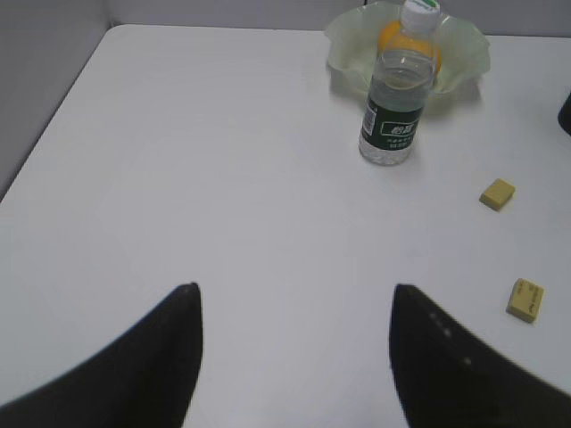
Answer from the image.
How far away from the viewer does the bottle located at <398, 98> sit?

43.0cm

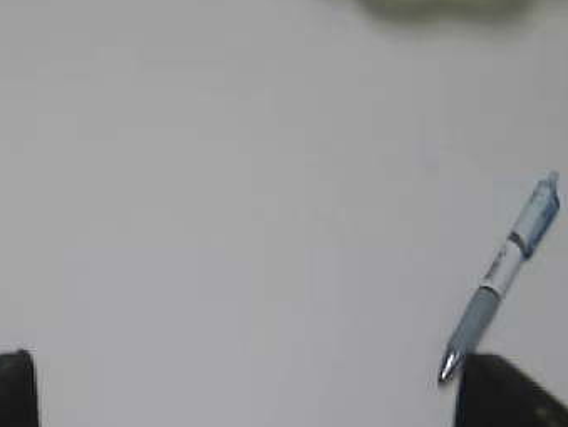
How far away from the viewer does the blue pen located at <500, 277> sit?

42.0cm

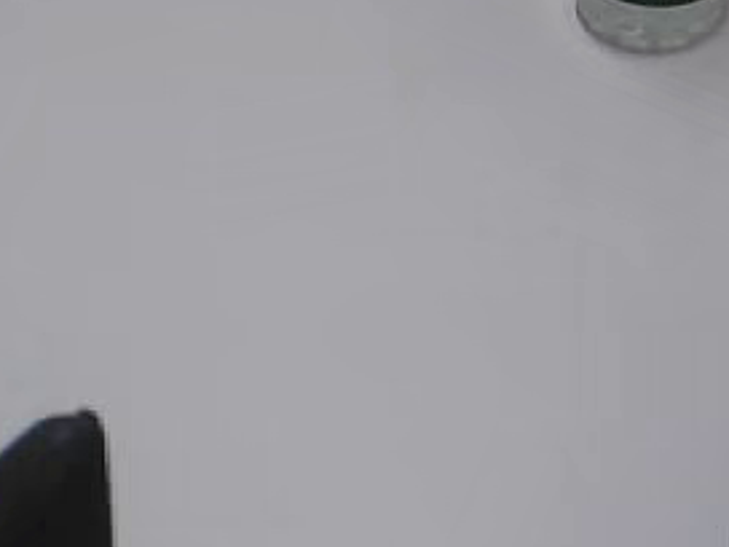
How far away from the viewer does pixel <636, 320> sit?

41.7cm

